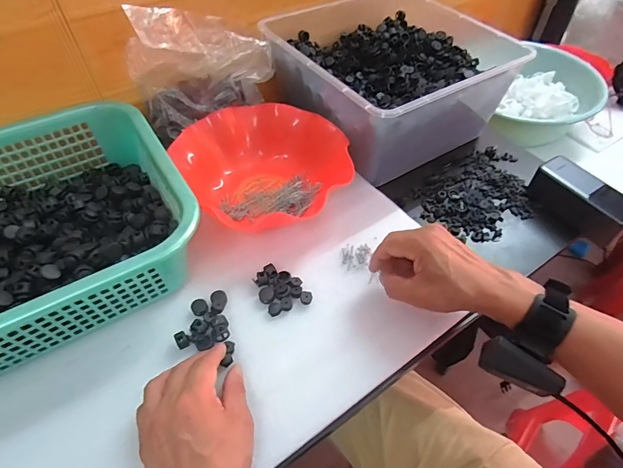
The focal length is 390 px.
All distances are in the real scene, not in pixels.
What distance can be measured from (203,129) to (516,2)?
90.9cm

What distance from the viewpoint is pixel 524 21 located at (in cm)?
99.7

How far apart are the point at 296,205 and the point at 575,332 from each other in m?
0.34

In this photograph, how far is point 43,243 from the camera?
1.398ft

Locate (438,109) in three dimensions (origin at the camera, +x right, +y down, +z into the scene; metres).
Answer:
(0.166, -0.160, 0.503)

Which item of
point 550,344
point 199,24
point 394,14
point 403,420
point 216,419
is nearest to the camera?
point 216,419

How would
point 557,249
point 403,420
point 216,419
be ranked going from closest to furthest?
point 216,419 < point 403,420 < point 557,249

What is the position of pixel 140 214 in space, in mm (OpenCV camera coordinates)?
(-184, -21, 441)

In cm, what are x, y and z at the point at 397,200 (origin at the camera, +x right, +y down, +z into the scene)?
(12.4, -4.7, 55.2)

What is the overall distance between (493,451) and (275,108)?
526 millimetres

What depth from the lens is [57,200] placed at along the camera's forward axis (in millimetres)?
492

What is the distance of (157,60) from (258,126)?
0.500 ft

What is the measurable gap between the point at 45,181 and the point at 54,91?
12.90 inches

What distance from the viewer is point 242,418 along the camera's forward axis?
32.4 cm

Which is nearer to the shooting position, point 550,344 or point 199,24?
point 550,344

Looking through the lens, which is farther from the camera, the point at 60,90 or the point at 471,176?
the point at 60,90

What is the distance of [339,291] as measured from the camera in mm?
443

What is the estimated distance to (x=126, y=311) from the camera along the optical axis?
0.42 meters

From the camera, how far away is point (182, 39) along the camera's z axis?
22.00 inches

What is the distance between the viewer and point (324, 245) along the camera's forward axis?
49.0 cm

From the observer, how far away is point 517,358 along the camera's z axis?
0.34 m

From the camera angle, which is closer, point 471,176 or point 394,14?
point 471,176

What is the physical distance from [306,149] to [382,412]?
368mm
